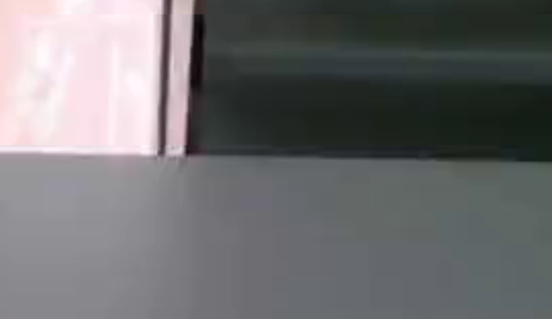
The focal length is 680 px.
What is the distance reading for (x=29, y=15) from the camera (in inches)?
57.93

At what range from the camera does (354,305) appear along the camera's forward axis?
0.325 meters

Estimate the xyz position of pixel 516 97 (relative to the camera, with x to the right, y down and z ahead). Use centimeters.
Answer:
(47.2, -11.9, 150.3)

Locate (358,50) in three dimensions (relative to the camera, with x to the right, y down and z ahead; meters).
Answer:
(0.112, -0.155, 1.037)

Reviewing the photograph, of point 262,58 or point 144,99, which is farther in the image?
point 144,99

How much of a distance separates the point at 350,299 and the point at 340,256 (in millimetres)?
39

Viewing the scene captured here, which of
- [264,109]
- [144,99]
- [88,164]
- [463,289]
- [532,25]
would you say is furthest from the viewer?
[144,99]

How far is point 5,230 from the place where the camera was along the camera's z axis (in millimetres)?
348

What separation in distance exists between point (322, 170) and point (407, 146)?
1.060 metres

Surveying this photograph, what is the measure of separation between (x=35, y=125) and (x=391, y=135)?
80.8cm

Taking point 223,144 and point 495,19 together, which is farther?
point 223,144

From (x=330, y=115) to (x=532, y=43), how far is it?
16.23 inches

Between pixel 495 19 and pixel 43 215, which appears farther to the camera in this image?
pixel 495 19

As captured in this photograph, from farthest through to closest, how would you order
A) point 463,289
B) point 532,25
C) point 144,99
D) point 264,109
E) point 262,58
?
point 144,99, point 264,109, point 532,25, point 262,58, point 463,289

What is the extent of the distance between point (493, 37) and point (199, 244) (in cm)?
92.0

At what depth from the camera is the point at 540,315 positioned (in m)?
0.337

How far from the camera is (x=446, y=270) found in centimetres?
36.5

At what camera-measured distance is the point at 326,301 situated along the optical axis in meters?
0.324

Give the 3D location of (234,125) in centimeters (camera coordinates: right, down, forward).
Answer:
(-9.1, -6.7, 140.9)

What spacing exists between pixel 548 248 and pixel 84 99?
1.315 m

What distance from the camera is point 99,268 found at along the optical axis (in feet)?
1.062

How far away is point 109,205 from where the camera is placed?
38.8cm

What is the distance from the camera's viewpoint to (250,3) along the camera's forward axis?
1248 mm
